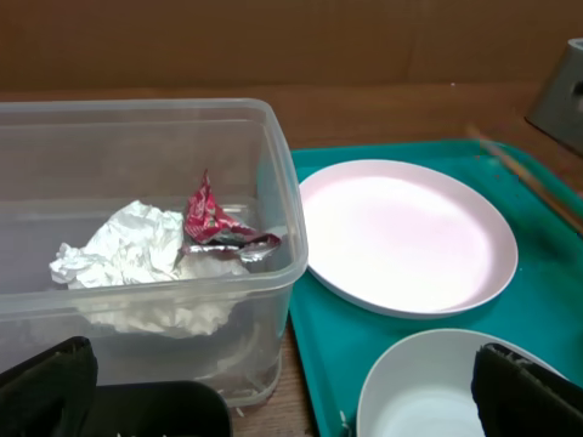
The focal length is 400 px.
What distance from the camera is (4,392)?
6.5 cm

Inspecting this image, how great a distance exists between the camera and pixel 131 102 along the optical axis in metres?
0.286

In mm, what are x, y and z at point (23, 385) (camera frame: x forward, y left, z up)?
(69, 48, -30)

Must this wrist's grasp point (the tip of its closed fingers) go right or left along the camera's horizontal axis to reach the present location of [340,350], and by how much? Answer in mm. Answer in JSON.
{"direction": "right", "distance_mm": 34}

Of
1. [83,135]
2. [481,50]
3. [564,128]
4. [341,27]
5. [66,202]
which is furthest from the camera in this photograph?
[481,50]

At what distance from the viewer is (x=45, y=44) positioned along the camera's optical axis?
0.510 metres

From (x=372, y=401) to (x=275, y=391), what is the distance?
0.064 meters

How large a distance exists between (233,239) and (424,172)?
0.736 ft

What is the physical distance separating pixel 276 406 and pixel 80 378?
0.538ft

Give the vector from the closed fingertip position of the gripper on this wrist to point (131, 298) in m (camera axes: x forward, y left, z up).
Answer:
(0.065, 0.063, 0.001)

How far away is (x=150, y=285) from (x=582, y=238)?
375 mm

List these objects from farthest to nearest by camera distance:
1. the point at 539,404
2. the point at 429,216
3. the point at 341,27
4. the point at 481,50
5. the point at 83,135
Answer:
1. the point at 481,50
2. the point at 341,27
3. the point at 429,216
4. the point at 83,135
5. the point at 539,404

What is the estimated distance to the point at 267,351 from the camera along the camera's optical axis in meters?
0.218

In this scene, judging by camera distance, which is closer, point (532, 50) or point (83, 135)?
point (83, 135)

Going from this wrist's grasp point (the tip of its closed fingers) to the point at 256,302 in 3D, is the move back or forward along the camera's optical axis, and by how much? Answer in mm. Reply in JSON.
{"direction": "forward", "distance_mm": 88}

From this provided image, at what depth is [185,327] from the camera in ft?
0.608

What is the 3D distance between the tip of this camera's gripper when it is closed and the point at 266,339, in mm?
118

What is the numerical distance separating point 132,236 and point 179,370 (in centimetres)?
11.0

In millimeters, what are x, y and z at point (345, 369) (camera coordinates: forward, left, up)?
(247, -34, -95)

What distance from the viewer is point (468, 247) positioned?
333 millimetres

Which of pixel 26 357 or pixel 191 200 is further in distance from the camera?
pixel 191 200

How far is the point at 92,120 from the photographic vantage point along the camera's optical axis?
0.284 metres

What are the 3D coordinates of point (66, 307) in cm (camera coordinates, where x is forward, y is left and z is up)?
(15.7, 9.1, -3.6)

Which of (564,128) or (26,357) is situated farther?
(564,128)

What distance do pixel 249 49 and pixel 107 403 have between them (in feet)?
1.605

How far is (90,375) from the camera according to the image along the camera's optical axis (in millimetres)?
92

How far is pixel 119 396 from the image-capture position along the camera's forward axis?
0.190 metres
